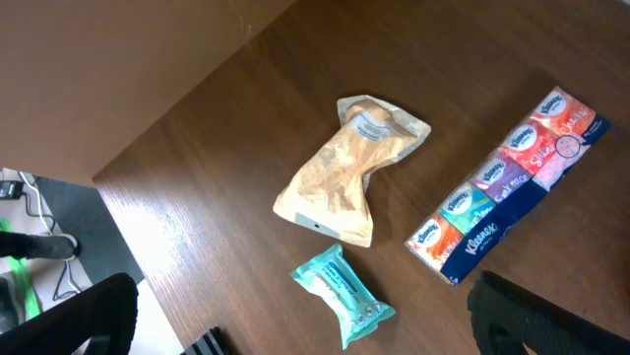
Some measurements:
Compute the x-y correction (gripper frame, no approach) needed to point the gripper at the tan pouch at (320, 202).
The alignment correction needed for the tan pouch at (320, 202) in the gripper's own frame is 0.007 m to the right and 0.152 m down.

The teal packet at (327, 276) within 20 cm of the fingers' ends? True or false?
false

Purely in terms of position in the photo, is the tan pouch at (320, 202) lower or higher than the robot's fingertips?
In the photo, the tan pouch at (320, 202) appears higher than the robot's fingertips.

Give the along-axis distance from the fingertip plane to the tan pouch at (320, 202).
About 0.311 m along the axis.

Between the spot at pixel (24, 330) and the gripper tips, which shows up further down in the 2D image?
The spot at pixel (24, 330) is further down in the 2D image.

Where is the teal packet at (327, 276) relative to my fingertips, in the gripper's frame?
It's 0.015 m to the right, 0.219 m down and 0.240 m forward.

